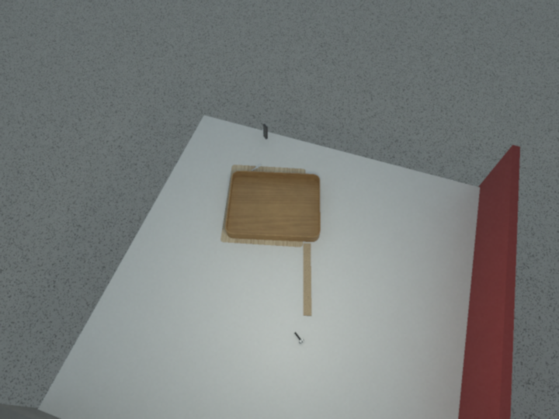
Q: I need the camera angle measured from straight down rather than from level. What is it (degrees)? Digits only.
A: 30
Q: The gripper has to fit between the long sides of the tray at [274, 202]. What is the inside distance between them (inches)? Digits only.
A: 8.2
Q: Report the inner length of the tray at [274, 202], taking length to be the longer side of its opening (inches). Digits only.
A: 10.2
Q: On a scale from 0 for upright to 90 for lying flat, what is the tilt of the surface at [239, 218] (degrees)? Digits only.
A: 90
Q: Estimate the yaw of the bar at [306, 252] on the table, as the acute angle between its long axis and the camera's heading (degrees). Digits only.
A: 1
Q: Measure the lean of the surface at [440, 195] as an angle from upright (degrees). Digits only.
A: 90
